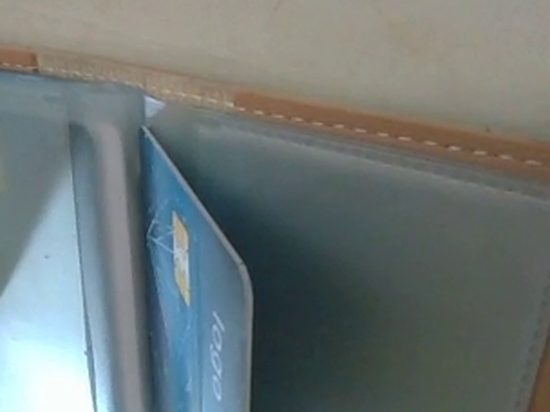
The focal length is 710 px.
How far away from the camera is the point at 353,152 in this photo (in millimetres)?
99

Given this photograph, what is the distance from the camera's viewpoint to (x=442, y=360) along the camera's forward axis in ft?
0.33

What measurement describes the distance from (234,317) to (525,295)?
37 mm

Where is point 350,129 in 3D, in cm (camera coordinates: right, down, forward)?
(1.0, -1.0, 9.8)

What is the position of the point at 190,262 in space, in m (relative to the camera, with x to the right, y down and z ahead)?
(-0.012, 0.008, 0.103)

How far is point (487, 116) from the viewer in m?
0.09

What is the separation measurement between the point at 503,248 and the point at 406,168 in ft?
0.05

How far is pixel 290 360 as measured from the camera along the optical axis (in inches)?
4.45

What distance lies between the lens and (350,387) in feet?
0.36

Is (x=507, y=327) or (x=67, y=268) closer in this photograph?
(x=507, y=327)

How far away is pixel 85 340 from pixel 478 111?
8.0 centimetres

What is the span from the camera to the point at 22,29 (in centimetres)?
12.5

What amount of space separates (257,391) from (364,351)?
0.02 meters

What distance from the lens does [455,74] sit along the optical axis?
0.295 feet

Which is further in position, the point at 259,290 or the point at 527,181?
the point at 259,290

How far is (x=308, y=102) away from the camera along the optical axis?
0.328ft

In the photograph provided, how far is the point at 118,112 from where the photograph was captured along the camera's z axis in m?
0.11

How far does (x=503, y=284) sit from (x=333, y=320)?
0.084ft

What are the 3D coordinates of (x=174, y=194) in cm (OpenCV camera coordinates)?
(-1.5, -0.2, 10.4)

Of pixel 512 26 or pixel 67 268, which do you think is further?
pixel 67 268

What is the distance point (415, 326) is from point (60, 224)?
0.205 ft
